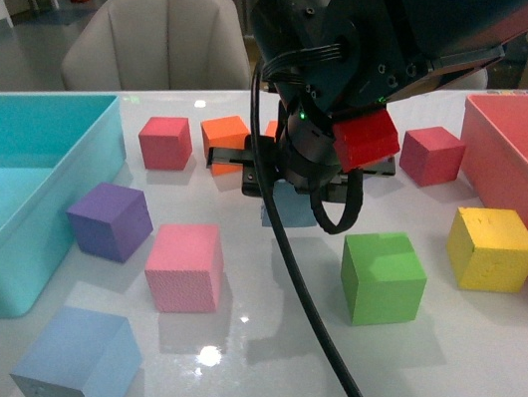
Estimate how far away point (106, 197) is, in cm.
43.5
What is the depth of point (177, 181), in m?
0.580
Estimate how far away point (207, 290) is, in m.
0.362
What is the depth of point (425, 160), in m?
0.527
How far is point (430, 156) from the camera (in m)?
0.520
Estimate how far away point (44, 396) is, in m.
0.280
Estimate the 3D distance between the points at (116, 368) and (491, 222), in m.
0.377
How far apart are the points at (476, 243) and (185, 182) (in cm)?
39.1
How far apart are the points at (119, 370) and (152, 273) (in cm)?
8.0
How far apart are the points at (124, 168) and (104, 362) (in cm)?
35.7
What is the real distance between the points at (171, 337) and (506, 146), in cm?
42.0
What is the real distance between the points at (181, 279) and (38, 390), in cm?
12.8
